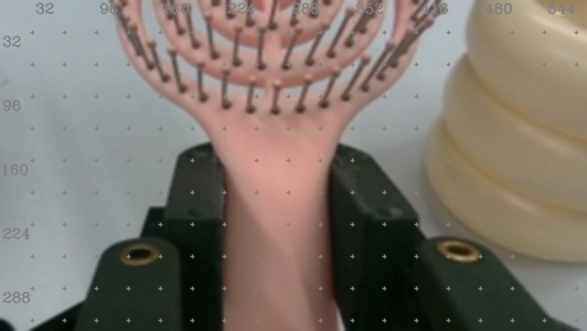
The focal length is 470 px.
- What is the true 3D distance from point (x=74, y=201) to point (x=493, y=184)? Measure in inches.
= 7.6
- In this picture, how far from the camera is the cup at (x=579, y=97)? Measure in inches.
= 6.4
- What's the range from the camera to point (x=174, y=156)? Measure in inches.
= 9.9
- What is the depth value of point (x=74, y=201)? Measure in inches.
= 8.8
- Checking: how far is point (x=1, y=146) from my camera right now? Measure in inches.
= 9.8
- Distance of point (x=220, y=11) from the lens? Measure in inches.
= 3.8
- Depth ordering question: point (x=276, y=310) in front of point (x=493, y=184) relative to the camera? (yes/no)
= Yes.
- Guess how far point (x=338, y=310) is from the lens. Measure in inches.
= 3.8
